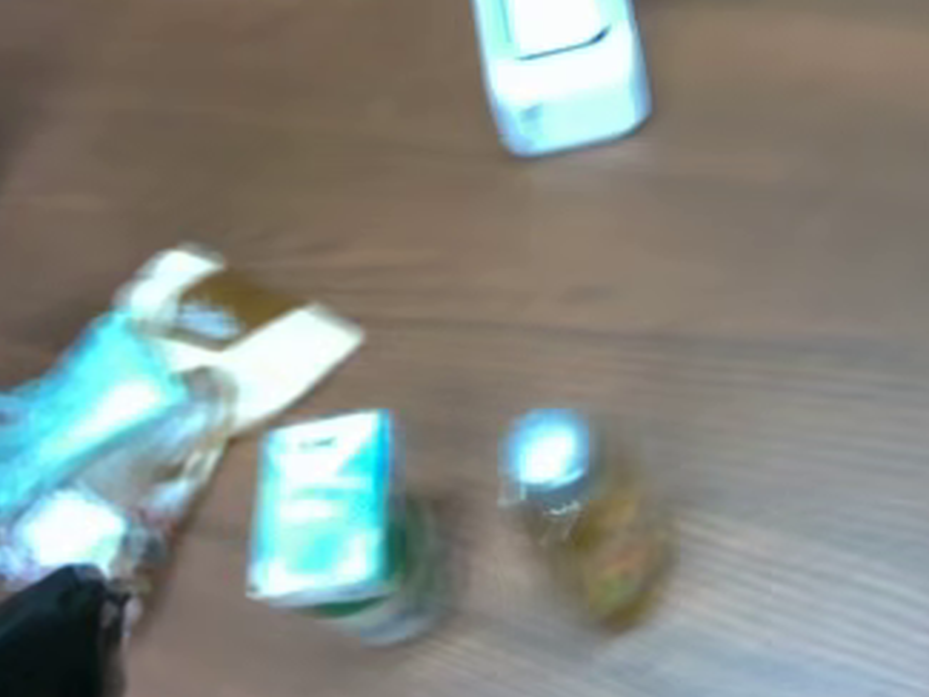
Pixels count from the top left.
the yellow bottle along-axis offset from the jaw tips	20 cm
